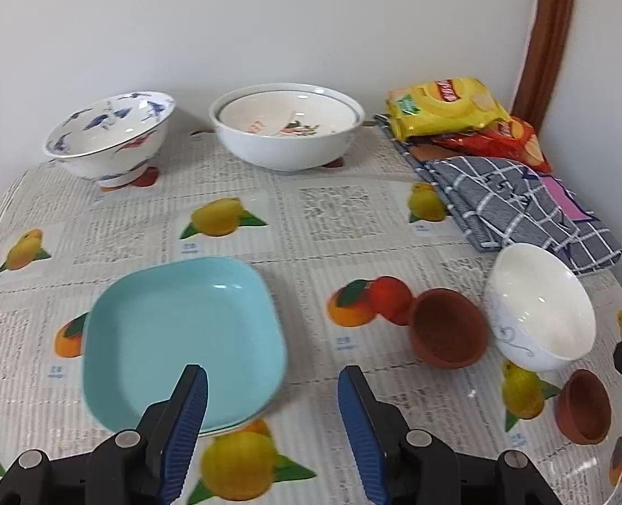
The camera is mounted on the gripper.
proximity winner the spot at (487, 321) vs the spot at (84, 434):
The spot at (84, 434)
the spot at (122, 253) depth (from camera):
307mm
camera depth of the spot at (143, 238):
322mm
estimated 3D distance, the spot at (84, 434) to the spot at (425, 270):
334mm
